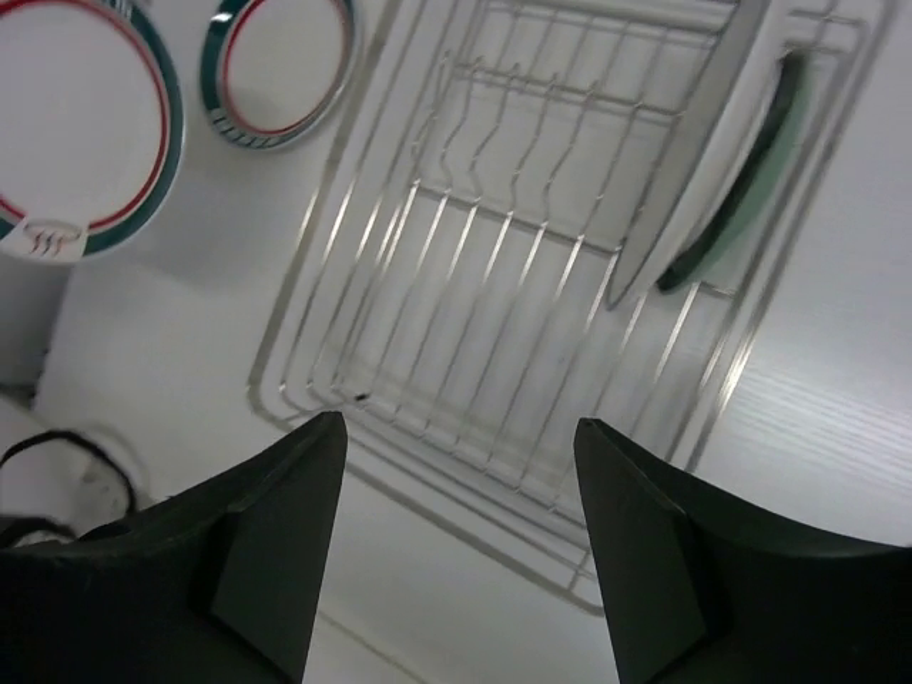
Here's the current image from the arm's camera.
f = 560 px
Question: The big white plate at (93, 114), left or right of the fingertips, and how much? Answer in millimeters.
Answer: Left 266 mm.

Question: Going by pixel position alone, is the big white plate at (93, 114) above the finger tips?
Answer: Yes.

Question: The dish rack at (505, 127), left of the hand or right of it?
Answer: Right.

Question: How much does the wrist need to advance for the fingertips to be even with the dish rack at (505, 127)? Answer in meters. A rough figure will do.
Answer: About 0.37 m.

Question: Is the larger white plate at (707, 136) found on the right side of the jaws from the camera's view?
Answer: Yes.

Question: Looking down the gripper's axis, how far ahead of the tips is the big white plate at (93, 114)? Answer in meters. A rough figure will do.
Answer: About 0.31 m.

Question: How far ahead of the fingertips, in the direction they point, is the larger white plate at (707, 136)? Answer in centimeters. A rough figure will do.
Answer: About 14 cm.

